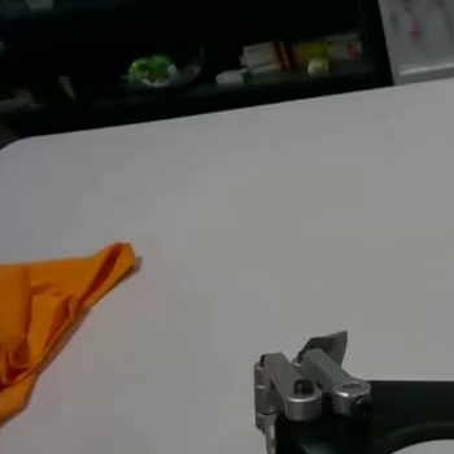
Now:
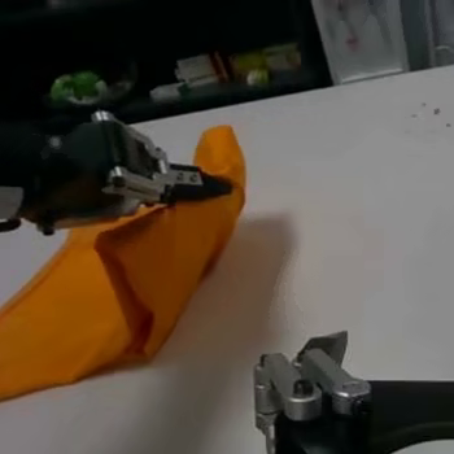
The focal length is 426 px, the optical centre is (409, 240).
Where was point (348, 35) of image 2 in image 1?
[411, 26]
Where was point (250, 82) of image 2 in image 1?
[311, 71]
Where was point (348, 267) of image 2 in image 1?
[403, 290]
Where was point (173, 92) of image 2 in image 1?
[236, 78]
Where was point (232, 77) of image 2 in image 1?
[294, 65]
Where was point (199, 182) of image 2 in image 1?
moved
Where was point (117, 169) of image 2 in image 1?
moved
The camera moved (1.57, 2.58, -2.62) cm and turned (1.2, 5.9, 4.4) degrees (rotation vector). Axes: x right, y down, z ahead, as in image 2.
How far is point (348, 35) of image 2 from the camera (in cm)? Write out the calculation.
Same point in image 1: (411, 26)
Lens distortion: small
Corrected for the turn = (411, 26) rotated by (-1.2, -5.9, -4.4) degrees = (351, 38)
Parallax in x = 351 − 348 = 3 px, too small to triangulate
Estimated depth ≈ 154.2 cm
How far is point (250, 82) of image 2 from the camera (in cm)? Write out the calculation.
Same point in image 1: (311, 71)
Lens distortion: small
Corrected for the turn = (311, 71) rotated by (-1.2, -5.9, -4.4) degrees = (252, 86)
Parallax in y = 86 − 82 = 4 px, too small to triangulate
Estimated depth ≈ 171.6 cm
